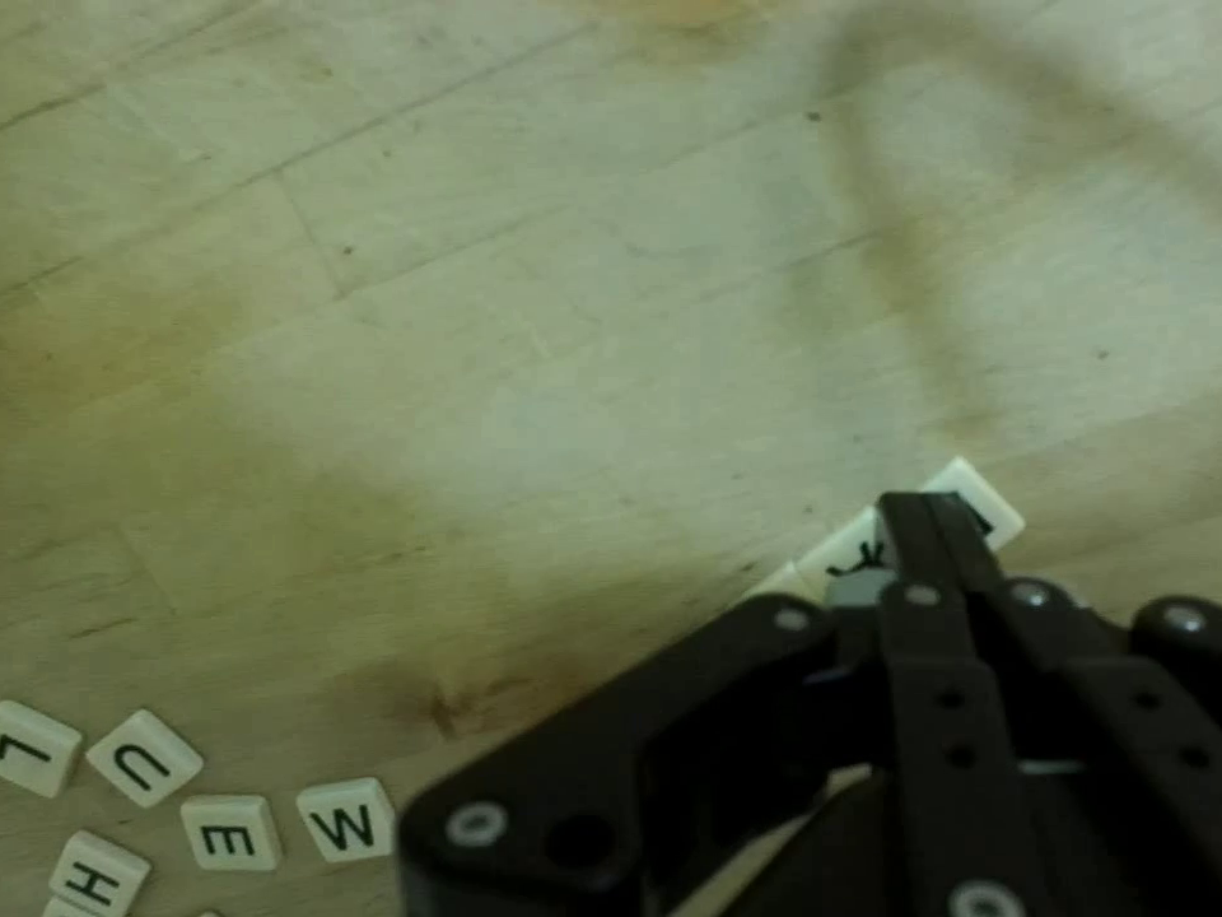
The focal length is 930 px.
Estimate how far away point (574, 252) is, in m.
0.162
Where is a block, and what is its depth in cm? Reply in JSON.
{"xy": [31, 743], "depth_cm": 20.7}
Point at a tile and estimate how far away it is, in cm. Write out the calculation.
Pixel: (228, 823)
Edge pixels: (186, 832), (276, 832)
Size in the image = 276 - 186 = 90 px
True size ~ 2.1 cm
Depth = focal length * true size / size in the image = 930 * 2.1 / 90 = 21.7 cm
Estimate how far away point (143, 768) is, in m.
0.207
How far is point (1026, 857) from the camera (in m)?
0.073
